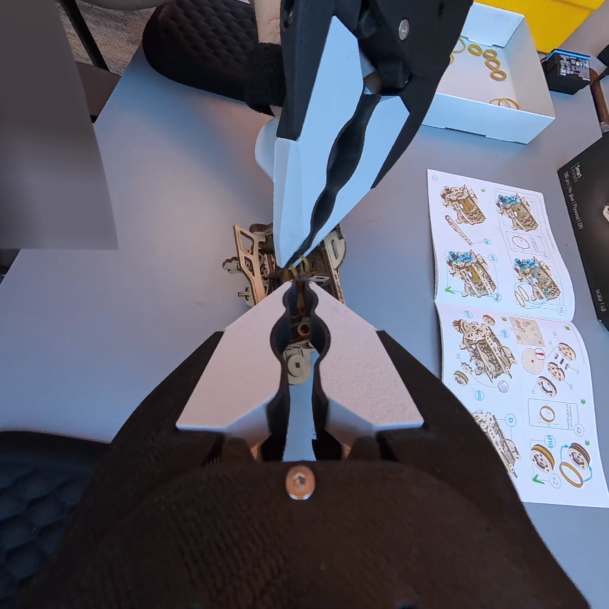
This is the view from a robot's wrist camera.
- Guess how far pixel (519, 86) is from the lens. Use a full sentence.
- The z-distance from the camera to pixel (519, 86) is 336 mm.
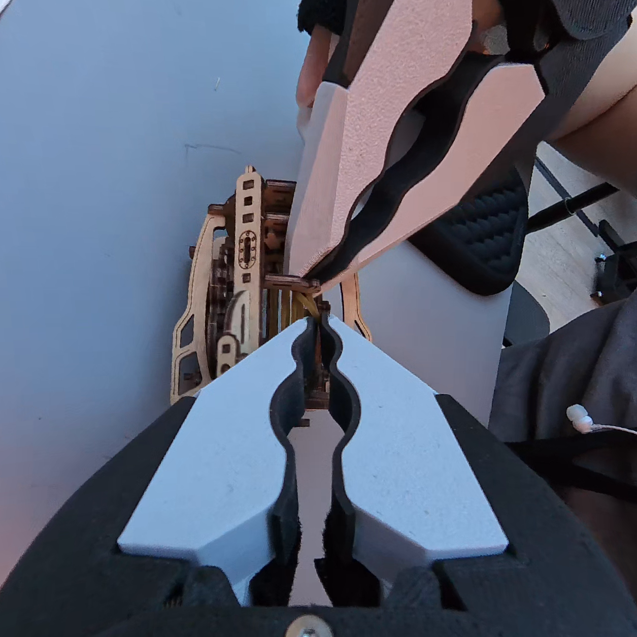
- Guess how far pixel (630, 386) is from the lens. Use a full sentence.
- The z-distance from the camera to pixel (630, 386) is 279 mm.
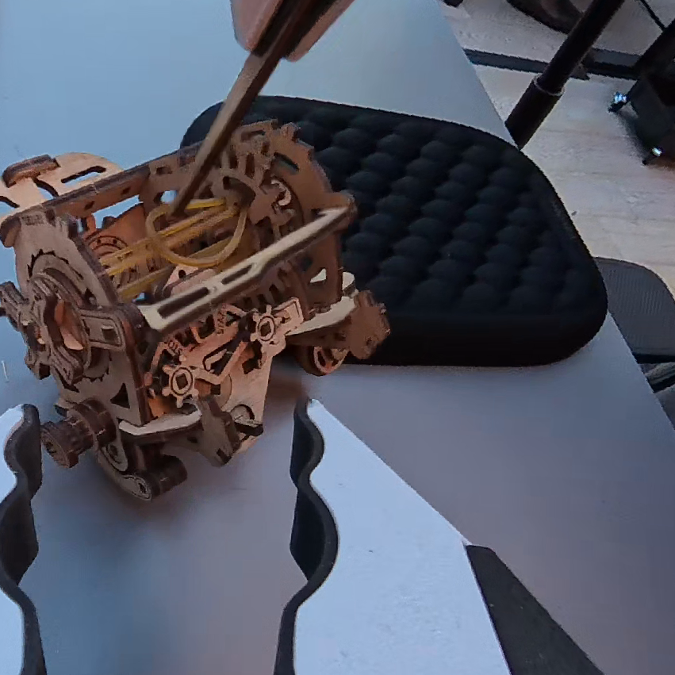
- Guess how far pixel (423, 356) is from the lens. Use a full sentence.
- The z-distance from the camera to pixel (423, 356) is 261 mm.
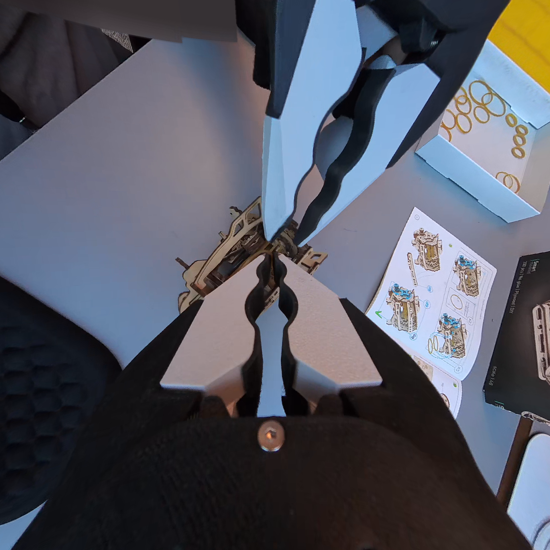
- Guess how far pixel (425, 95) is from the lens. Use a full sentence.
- The z-distance from the camera to pixel (425, 95) is 106 mm.
